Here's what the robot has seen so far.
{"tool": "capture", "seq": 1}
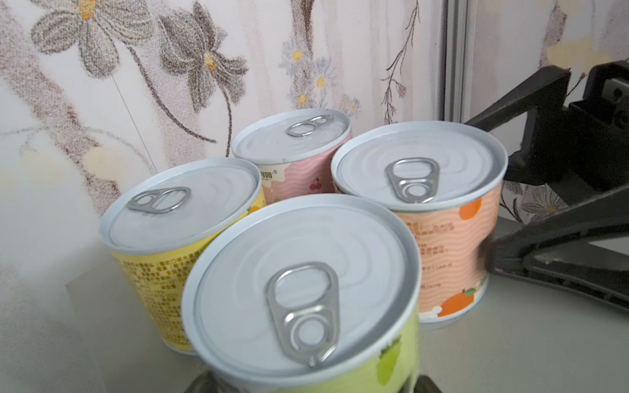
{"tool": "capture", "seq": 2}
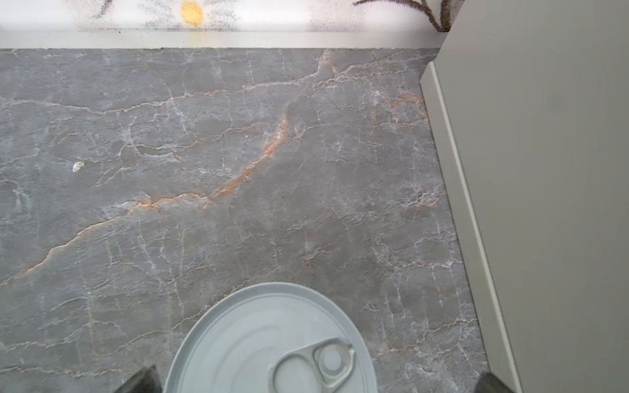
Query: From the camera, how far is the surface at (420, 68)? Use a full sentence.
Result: From the viewpoint of this photo, the surface at (420, 68) is 25.7 cm away.
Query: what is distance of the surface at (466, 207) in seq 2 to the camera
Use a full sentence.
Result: The surface at (466, 207) in seq 2 has a depth from the camera of 19.5 cm.
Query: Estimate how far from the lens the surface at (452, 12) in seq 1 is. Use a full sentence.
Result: The distance between the lens and the surface at (452, 12) in seq 1 is 62.3 cm.
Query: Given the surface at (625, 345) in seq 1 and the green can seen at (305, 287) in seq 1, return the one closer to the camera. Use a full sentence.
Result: Between the surface at (625, 345) in seq 1 and the green can seen at (305, 287) in seq 1, the one more in the foreground is the green can seen at (305, 287) in seq 1.
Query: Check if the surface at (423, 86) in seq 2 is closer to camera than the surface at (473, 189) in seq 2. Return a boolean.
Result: False
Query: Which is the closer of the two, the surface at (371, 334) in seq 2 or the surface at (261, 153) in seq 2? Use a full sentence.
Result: Between the surface at (371, 334) in seq 2 and the surface at (261, 153) in seq 2, the lens is nearest to the surface at (371, 334) in seq 2.
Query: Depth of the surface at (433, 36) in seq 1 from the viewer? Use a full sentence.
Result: Seen from the camera, the surface at (433, 36) in seq 1 lies at a depth of 63.8 cm.
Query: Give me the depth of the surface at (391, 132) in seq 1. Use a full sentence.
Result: Seen from the camera, the surface at (391, 132) in seq 1 lies at a depth of 17.1 cm.
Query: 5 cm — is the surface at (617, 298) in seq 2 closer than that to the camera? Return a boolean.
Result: False
